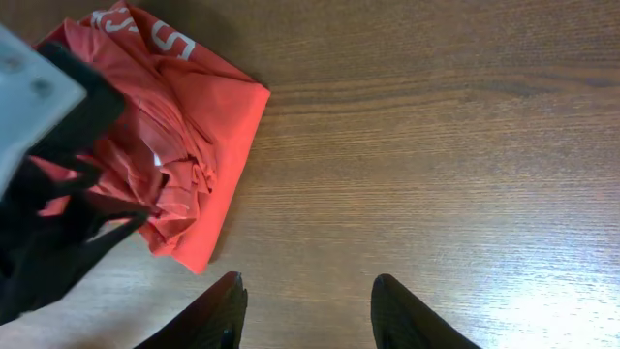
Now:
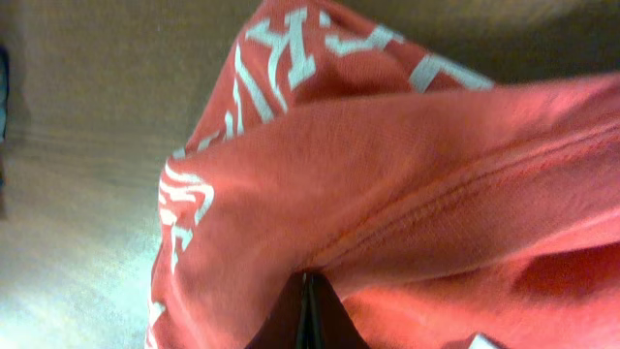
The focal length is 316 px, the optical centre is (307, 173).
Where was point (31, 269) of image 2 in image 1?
out of view
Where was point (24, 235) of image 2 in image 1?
out of view
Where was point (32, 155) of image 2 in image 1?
out of view
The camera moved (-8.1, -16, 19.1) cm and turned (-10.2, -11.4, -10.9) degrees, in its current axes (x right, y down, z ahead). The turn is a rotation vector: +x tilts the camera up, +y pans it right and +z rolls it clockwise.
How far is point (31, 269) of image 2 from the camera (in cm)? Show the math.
Match in image 1: out of view, so can't triangulate
Estimated depth ~ 32.1 cm
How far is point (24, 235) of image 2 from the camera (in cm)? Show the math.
Match in image 1: out of view, so can't triangulate
Estimated depth ~ 31.5 cm
